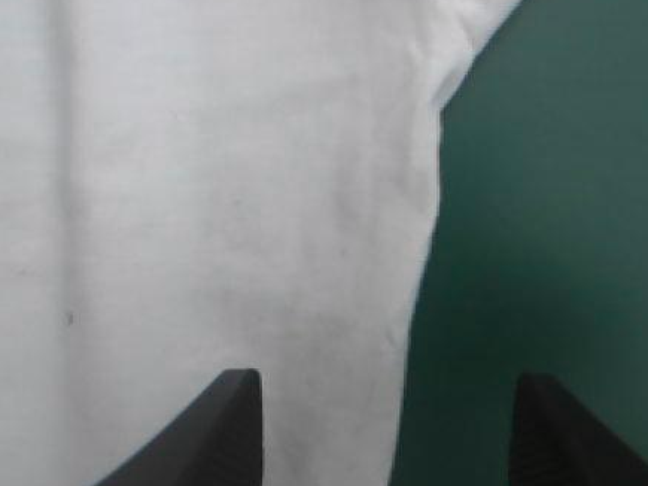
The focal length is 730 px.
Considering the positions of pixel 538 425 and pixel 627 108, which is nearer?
pixel 538 425

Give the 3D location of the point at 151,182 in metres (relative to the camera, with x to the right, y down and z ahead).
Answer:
(-0.040, -0.014, 0.174)

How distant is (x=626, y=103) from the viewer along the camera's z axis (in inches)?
6.30

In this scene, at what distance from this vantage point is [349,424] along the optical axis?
172 mm

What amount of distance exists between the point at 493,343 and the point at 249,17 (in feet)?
0.307

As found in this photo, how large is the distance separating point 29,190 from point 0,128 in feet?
0.051

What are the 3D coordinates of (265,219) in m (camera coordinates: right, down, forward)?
(-0.013, -0.005, 0.172)

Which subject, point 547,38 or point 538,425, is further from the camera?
point 547,38

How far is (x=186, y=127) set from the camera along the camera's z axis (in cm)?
17.3

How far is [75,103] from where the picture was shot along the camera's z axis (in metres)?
0.176

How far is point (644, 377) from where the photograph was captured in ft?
0.534

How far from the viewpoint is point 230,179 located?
172 mm

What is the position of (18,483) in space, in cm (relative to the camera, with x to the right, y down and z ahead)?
(-7.2, 5.7, 18.2)

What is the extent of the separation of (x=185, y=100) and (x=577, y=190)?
0.092 m

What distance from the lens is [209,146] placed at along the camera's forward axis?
0.172 metres

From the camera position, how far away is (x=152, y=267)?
0.572ft

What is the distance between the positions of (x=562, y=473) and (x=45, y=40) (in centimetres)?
14.7

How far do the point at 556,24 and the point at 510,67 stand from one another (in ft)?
0.046

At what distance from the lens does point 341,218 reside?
17.0cm
